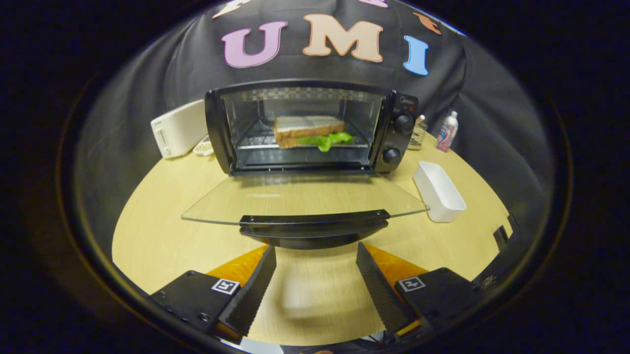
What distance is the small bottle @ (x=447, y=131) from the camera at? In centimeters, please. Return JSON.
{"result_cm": 42.5}

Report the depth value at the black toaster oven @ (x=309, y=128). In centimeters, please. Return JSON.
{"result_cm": 23.2}

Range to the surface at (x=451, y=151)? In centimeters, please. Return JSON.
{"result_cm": 49.1}

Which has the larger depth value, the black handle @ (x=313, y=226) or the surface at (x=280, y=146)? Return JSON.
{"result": "surface at (x=280, y=146)"}

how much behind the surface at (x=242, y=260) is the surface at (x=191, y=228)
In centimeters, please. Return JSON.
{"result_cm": 8.8}

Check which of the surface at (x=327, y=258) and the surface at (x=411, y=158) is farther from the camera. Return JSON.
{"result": "surface at (x=411, y=158)"}

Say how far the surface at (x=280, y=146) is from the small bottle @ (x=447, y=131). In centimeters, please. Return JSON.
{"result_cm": 59.1}

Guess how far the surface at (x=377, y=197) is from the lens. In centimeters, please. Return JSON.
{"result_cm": 27.4}

